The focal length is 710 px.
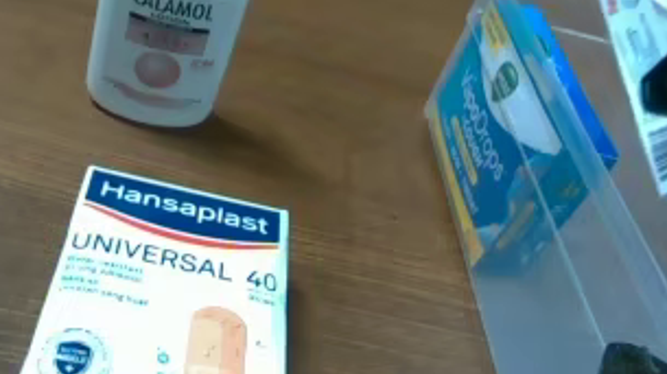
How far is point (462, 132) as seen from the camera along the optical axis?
1.227 feet

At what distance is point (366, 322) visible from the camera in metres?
0.308

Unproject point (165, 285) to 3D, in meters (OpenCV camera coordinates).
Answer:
(-0.057, 0.033, 0.237)

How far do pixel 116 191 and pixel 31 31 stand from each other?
0.500 feet

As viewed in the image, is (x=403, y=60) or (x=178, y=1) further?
(x=403, y=60)

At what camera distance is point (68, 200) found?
293 mm

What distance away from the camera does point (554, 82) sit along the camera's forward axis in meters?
0.313

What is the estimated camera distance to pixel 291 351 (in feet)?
0.936

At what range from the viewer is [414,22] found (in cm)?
49.9

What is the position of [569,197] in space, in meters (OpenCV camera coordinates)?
(0.091, 0.003, 0.291)

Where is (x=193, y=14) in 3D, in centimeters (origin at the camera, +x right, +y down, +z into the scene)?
(-5.9, -7.3, 29.1)

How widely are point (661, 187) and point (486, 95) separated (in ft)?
0.301

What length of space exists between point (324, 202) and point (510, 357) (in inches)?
4.20

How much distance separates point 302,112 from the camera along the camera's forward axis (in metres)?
0.389

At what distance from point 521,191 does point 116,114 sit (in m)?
0.191

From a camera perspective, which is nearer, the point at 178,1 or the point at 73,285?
the point at 73,285

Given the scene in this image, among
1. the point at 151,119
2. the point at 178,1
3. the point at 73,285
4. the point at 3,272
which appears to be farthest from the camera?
the point at 151,119

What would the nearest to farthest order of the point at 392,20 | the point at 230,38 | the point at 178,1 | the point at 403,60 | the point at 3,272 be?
the point at 3,272
the point at 178,1
the point at 230,38
the point at 403,60
the point at 392,20

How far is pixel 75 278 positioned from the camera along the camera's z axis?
0.226m

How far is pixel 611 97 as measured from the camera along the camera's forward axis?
411 millimetres

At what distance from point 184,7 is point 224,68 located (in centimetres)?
4.6

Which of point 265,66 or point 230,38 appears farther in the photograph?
point 265,66

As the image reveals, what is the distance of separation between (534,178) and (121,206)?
0.569ft
